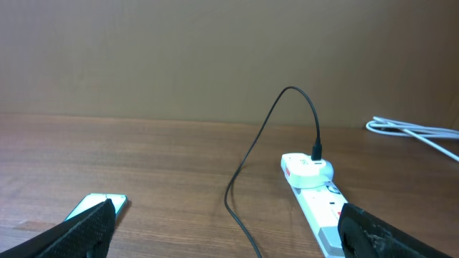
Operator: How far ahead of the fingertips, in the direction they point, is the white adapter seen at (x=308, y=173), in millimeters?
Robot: approximately 218 mm
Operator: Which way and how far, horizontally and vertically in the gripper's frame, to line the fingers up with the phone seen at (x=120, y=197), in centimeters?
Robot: left: 16.9 cm, down: 17.8 cm
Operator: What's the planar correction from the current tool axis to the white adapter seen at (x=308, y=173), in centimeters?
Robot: right: 12.1 cm, down: 13.5 cm
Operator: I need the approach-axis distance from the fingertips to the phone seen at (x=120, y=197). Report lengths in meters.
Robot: approximately 0.211 m
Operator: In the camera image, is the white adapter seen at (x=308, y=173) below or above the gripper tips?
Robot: above
